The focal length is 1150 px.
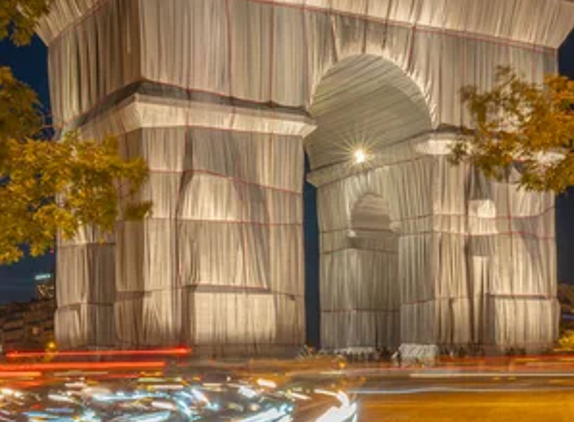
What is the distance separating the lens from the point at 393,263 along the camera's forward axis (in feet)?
179

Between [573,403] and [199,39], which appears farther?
[199,39]

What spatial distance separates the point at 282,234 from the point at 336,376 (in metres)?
5.37

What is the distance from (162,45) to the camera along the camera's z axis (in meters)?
38.3

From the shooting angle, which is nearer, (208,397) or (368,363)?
(208,397)

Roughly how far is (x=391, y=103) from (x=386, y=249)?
360 inches

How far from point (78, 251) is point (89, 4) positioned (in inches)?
352

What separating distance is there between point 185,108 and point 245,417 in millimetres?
19569

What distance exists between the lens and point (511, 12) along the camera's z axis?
1851 inches

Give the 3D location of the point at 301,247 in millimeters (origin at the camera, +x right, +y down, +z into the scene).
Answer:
(517, 1318, 41367)

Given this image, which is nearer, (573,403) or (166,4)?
(573,403)

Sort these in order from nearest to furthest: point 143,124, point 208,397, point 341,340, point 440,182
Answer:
point 208,397 → point 143,124 → point 440,182 → point 341,340

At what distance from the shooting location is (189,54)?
3896 centimetres

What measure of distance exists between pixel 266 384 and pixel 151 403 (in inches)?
159

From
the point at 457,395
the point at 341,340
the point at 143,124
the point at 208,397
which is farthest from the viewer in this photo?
the point at 341,340

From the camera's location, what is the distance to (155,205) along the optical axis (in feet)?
122

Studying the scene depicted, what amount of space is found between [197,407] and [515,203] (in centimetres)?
2629

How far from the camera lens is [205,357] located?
37.2m

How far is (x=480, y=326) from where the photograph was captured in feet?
151

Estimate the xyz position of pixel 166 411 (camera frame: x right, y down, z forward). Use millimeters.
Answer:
(-2473, 4113, 23537)

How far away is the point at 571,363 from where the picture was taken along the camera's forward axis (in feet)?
149

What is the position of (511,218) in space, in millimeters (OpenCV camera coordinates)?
(9081, 312, 46710)

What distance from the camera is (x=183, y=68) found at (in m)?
38.8
